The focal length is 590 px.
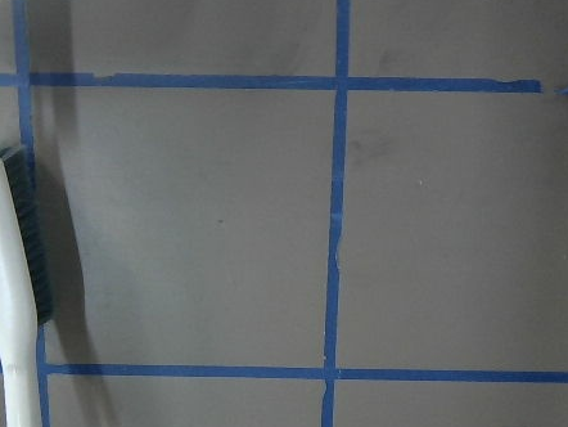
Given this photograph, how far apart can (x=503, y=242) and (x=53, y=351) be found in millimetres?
383

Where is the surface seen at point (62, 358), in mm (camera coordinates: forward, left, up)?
(496, 187, -122)

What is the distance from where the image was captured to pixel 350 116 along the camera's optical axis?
0.462 meters

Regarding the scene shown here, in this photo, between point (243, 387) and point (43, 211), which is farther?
point (243, 387)

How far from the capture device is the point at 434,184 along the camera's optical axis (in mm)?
473

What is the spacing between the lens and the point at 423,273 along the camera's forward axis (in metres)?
0.487

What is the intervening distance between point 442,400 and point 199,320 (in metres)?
0.218

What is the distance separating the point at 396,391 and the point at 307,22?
0.311 metres

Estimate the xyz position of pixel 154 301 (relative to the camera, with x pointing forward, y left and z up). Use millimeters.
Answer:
(488, 107, -73)

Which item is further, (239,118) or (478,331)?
(478,331)

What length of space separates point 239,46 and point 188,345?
0.245m

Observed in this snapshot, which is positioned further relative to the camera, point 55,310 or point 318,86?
point 55,310

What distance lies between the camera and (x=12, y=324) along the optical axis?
433 mm

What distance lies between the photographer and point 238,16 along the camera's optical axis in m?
0.447

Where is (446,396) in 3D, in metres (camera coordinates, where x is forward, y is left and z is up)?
(0.507, -0.139, -0.157)

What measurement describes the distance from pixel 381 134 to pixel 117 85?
8.13 inches

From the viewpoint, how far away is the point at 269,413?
1.665 feet

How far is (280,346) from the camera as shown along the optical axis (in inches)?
19.56

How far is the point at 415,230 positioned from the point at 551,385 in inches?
7.17

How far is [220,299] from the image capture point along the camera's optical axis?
0.488 meters

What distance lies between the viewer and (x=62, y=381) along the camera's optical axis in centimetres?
50.0
